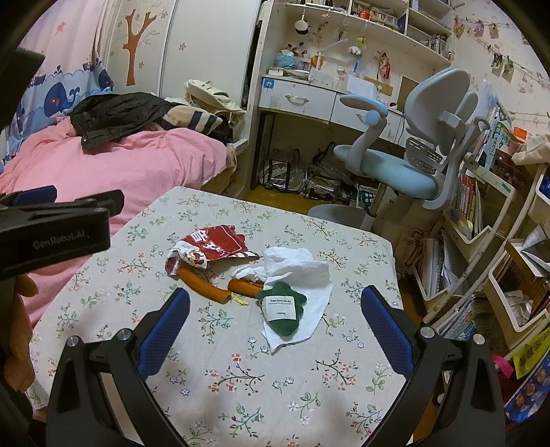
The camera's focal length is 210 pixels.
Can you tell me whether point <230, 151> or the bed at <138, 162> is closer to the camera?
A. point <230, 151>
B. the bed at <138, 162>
B
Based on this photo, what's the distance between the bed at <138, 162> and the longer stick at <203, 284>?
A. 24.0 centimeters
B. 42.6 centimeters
B
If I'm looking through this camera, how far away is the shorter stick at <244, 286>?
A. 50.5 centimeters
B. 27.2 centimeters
B
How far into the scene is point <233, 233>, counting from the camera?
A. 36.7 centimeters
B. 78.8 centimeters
A
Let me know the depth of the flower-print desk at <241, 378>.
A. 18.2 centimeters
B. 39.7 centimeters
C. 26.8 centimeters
A
